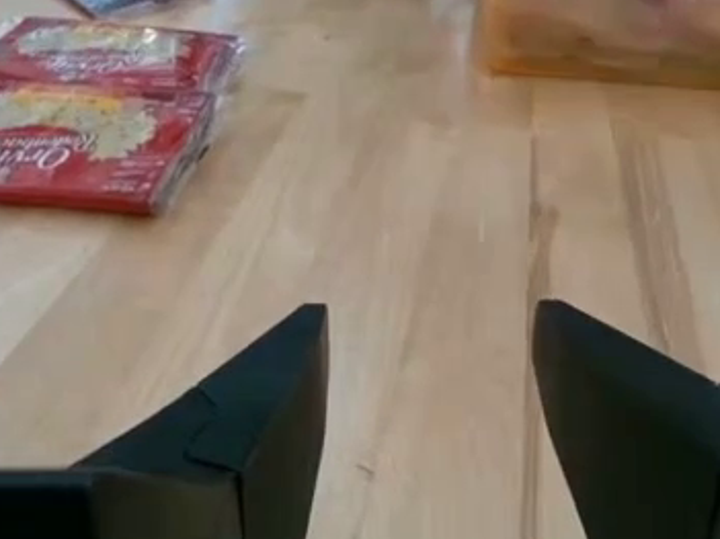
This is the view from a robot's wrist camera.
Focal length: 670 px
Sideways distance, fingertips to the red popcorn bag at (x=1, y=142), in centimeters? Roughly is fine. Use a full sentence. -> Compared with the fingertips, the red popcorn bag at (x=1, y=142) sits off to the side by 20 centimeters to the left.
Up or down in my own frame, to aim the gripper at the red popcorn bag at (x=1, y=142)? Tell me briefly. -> Go down.
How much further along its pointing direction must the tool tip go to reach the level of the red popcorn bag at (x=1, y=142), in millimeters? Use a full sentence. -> Depth-wise, along the approach, the red popcorn bag at (x=1, y=142) lies in front of the fingers by 243 millimeters.
